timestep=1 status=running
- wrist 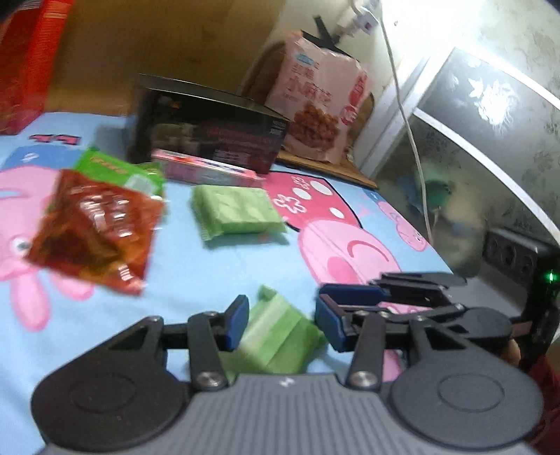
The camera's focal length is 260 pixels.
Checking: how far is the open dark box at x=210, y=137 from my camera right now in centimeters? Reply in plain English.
Around 26.9 centimeters.

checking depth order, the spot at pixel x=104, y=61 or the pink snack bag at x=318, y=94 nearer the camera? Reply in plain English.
Going with the spot at pixel x=104, y=61.

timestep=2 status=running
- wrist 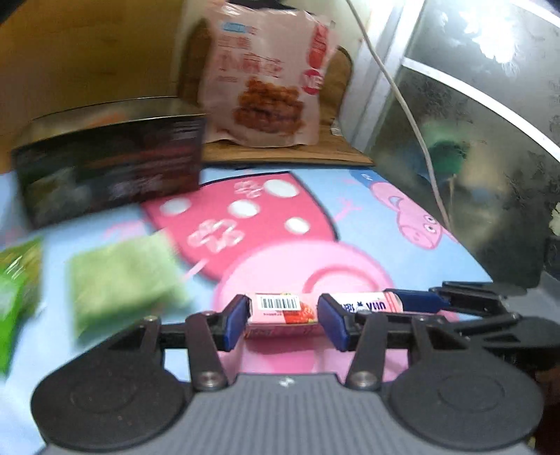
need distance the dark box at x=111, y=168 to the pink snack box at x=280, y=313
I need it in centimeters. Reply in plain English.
18.9 centimeters

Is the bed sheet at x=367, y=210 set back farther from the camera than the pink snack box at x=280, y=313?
yes

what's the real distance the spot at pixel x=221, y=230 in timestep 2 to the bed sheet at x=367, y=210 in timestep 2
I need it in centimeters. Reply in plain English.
They're about 19.2 centimeters apart.

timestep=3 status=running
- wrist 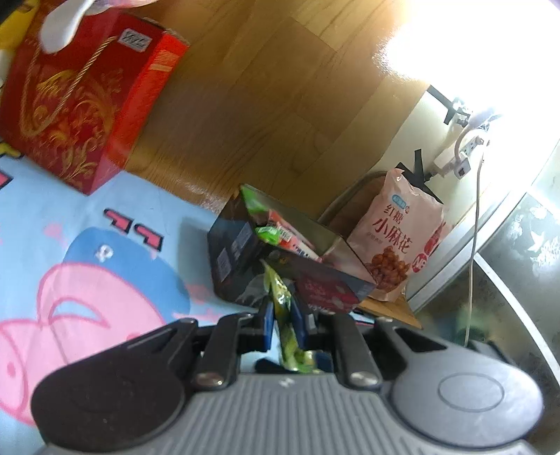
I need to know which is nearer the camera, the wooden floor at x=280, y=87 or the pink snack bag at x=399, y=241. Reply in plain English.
the wooden floor

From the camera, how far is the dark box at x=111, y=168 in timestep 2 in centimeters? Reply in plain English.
It's about 18.6 centimeters away.

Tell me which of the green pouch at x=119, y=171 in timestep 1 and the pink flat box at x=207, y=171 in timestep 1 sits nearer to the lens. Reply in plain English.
The green pouch is in front.

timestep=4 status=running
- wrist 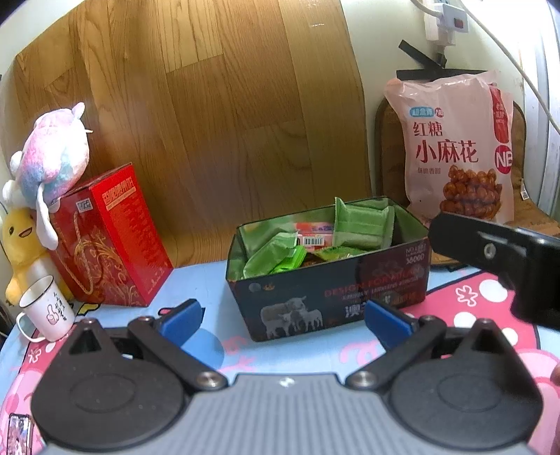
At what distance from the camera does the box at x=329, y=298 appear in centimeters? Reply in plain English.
That's 23.5 centimeters.

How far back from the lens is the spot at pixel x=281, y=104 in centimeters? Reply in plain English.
About 31.6 centimeters.

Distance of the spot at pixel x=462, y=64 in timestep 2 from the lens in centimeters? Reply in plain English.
I'd say 33.5 centimeters.

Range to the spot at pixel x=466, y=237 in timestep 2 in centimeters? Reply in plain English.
Depth: 45.8 centimeters.

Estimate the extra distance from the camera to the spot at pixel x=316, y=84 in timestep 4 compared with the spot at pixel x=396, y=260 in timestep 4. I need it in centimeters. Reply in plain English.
Around 7.7 centimeters deeper.

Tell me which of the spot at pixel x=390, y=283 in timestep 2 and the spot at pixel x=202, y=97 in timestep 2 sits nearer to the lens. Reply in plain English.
The spot at pixel x=390, y=283 in timestep 2 sits closer.

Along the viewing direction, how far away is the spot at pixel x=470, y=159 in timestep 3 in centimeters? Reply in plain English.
I'd say 50.3 centimeters.

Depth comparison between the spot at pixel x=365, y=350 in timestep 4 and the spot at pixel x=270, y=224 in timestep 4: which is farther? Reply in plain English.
It would be the spot at pixel x=270, y=224 in timestep 4.

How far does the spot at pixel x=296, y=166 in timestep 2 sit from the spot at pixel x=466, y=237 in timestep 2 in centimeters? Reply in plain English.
Straight line: 39.2 centimeters.

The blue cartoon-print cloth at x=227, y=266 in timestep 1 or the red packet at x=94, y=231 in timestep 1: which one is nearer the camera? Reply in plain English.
It's the red packet.

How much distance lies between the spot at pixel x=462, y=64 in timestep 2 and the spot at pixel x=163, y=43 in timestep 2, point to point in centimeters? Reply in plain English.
About 53.7 centimeters.

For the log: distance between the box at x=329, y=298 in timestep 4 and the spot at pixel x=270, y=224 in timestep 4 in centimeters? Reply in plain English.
Estimated: 13.4 centimeters.

